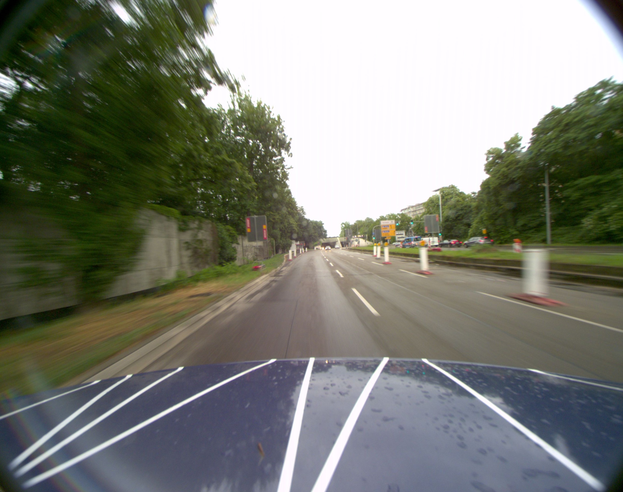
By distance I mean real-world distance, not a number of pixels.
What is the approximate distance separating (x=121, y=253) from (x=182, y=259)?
9219mm

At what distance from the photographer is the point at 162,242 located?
1085 centimetres

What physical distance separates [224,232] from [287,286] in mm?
15705

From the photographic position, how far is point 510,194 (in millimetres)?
31274

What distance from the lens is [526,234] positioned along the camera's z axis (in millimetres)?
32579

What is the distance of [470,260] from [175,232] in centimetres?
1703

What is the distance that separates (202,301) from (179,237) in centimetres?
900

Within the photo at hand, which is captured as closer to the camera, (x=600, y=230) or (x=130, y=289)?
(x=130, y=289)

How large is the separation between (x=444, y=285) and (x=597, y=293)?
13.0 feet

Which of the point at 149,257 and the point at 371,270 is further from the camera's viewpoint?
the point at 371,270

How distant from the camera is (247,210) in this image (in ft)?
90.6

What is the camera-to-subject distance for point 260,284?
9.89m

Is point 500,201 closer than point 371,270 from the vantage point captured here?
No

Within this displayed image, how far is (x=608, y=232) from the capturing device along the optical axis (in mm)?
20735

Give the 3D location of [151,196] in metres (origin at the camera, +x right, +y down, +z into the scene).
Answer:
(-4.66, -1.51, 6.34)

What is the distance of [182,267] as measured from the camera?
13.9 meters

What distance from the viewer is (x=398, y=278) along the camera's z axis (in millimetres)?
10331

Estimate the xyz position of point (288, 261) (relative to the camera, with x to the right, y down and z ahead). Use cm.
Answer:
(-275, 152, 2490)

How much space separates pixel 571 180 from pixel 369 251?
89.6 feet

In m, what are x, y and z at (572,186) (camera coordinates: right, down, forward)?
(33.23, -7.88, 27.99)

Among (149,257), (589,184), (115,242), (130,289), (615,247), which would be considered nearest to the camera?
(115,242)

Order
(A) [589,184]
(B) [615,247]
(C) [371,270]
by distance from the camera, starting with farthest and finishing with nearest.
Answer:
(A) [589,184] > (B) [615,247] > (C) [371,270]

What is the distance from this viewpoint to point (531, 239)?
3093 centimetres
